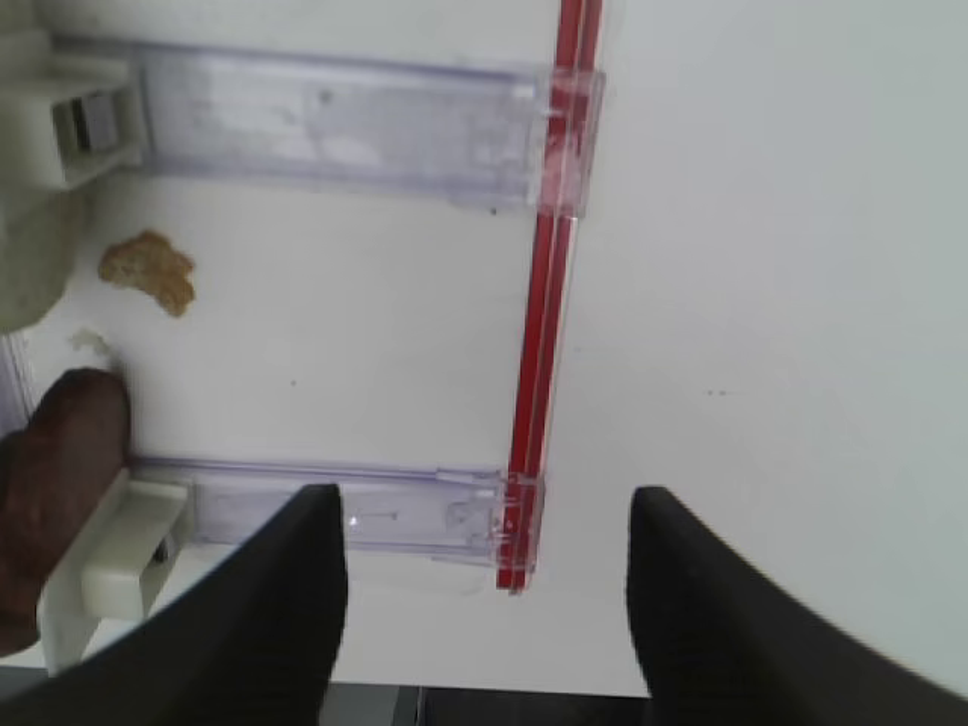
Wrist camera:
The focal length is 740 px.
Prompt: how much do we shift the wrist sideways to center the fingers on the crumb at (142, 263)
In cm, please.
Response: Left: 9.7 cm.

Prompt: Along the gripper frame's vertical axis, how far is the crumb at (142, 263) from where the gripper points? In cm, please.
Response: Up: 1.7 cm.

Prompt: Along the gripper's pointing direction, how far is the fingertip plane from the crumb at (142, 263)? In cm, please.
Response: Around 10.6 cm.

